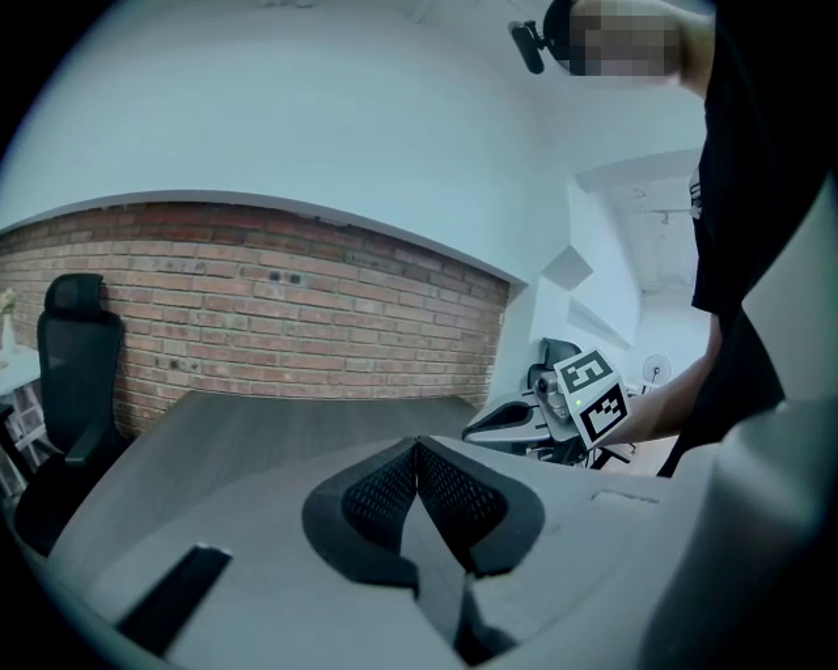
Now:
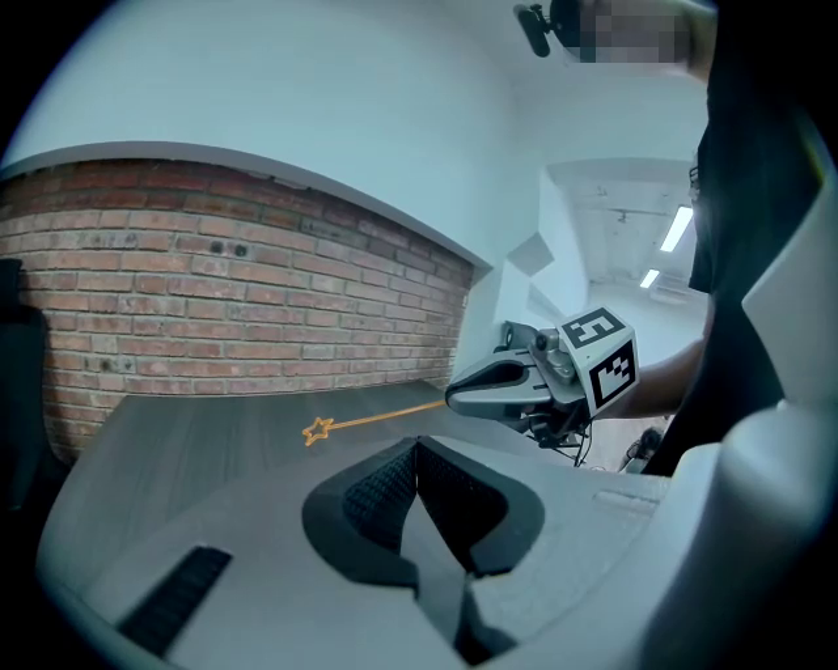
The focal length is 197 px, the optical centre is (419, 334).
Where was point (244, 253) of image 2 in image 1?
[297, 281]
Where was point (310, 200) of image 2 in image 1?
[352, 235]
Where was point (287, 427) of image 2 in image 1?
[327, 429]
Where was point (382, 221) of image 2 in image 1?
[416, 248]
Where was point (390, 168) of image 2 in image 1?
[418, 201]
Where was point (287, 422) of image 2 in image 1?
[327, 424]
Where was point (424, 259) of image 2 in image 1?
[458, 280]
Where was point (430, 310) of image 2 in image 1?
[464, 328]
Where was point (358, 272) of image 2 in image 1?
[395, 295]
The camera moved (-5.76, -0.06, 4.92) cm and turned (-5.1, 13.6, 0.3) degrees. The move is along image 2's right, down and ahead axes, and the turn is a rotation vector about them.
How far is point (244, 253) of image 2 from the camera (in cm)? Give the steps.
Match in image 1: (297, 281)
Lens distortion: too large to triangulate
Depth ≈ 41.5 cm
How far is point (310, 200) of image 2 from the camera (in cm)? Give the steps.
Match in image 1: (352, 235)
Lens distortion: too large to triangulate
Depth ≈ 49.4 cm
